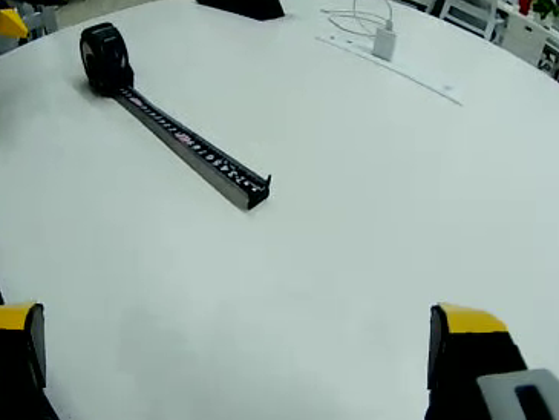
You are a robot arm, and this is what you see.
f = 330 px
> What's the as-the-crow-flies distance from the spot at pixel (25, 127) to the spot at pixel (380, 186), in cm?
Around 40.9 cm.
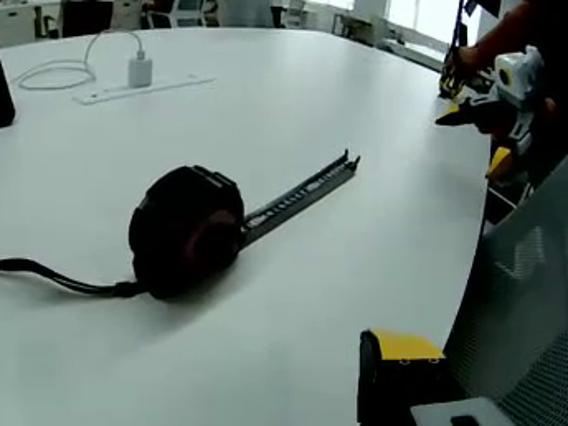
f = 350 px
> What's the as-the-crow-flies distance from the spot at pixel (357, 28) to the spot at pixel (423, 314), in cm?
Around 531.9 cm.
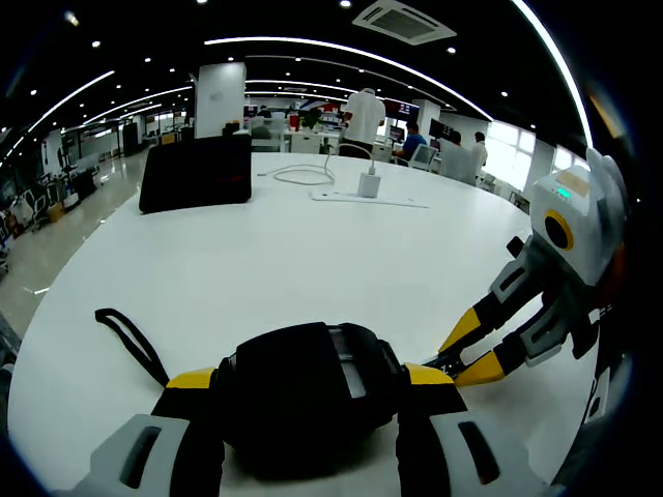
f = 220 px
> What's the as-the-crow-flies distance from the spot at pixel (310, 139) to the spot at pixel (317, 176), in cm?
Around 285.8 cm.
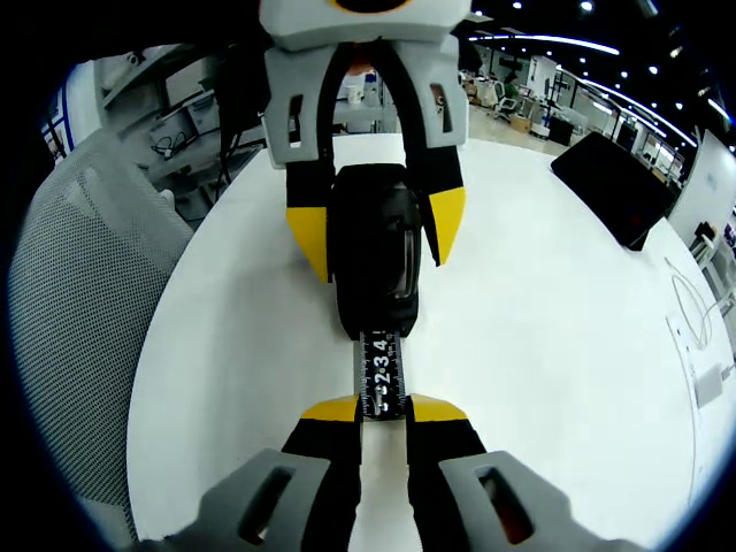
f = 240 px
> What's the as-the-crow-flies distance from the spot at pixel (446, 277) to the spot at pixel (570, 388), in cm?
Around 12.7 cm.
